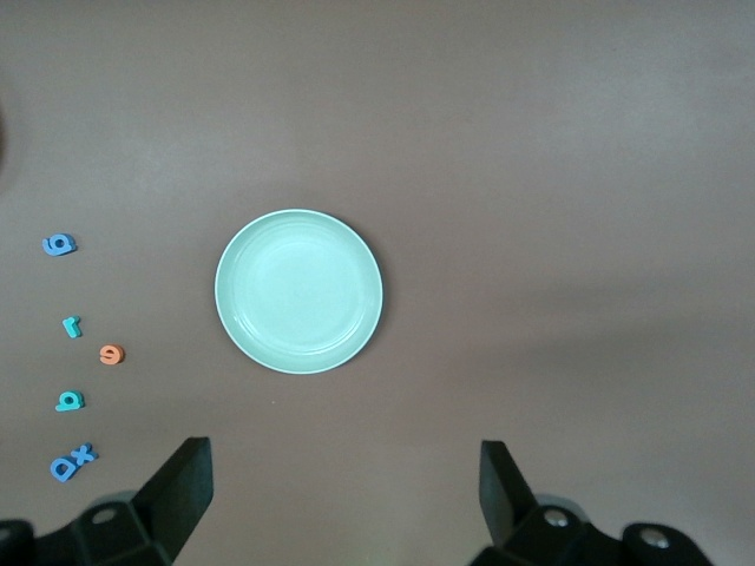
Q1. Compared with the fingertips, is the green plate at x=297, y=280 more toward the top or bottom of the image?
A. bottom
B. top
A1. B

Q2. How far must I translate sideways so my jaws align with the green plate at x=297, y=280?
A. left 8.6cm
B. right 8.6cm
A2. A

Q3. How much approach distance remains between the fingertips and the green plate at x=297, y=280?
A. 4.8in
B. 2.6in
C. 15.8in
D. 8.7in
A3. C

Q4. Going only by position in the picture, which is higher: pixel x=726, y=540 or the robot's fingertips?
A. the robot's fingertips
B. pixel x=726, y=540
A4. A

